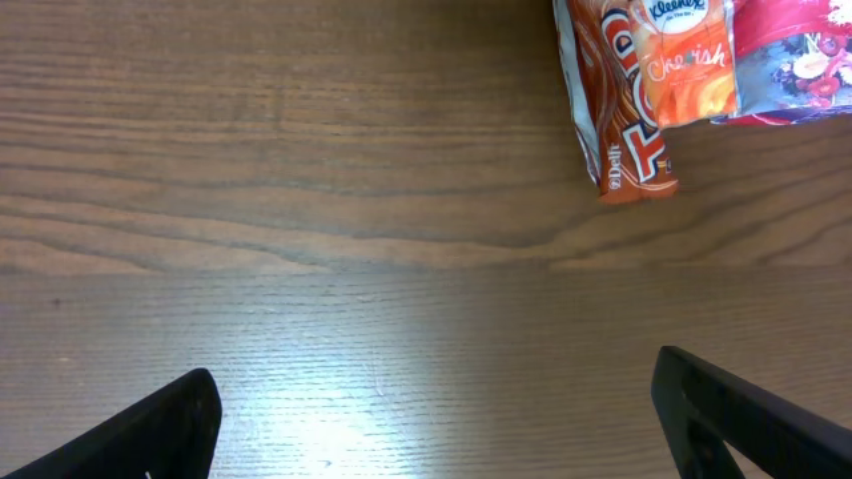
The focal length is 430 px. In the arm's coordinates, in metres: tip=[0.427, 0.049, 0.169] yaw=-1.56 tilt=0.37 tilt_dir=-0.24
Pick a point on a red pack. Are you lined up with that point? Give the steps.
Red pack: pixel (799, 53)
Where the gripper would land: (396, 274)
Offset right in the picture ≈ 0.202 m
Offset up in the picture ≈ 0.122 m
Picture right, in the arm's axes = (cos(yaw), sin(yaw)) = (cos(-1.56), sin(-1.56)) = (0.011, -1.000)
Picture up, in the arm's axes = (-sin(yaw), cos(yaw)) = (1.000, 0.011)
Move = offset right × picture right + offset up × picture up = 0.202 × (0.011, -1.000) + 0.122 × (1.000, 0.011) = (0.124, -0.201) m
New position = tip + move = (0.427, 0.049) + (0.124, -0.201) = (0.551, -0.152) m
Length of the move = √(0.124² + (-0.201)²) = 0.236 m
Lined up (within 0.02 m)? 0.236 ≥ 0.02, so no
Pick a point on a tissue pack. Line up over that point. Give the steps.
Tissue pack: pixel (686, 53)
Where the gripper would land: (396, 274)
Offset right in the picture ≈ 0.158 m
Offset up in the picture ≈ 0.128 m
Picture right, in the arm's axes = (cos(yaw), sin(yaw)) = (cos(-1.56), sin(-1.56)) = (0.011, -1.000)
Picture up, in the arm's axes = (-sin(yaw), cos(yaw)) = (1.000, 0.011)
Move = offset right × picture right + offset up × picture up = 0.158 × (0.011, -1.000) + 0.128 × (1.000, 0.011) = (0.130, -0.157) m
New position = tip + move = (0.427, 0.049) + (0.130, -0.157) = (0.557, -0.108) m
Length of the move = √(0.130² + (-0.157)²) = 0.204 m
Lined up before moving (within 0.02 m)? 0.204 ≥ 0.02, so no
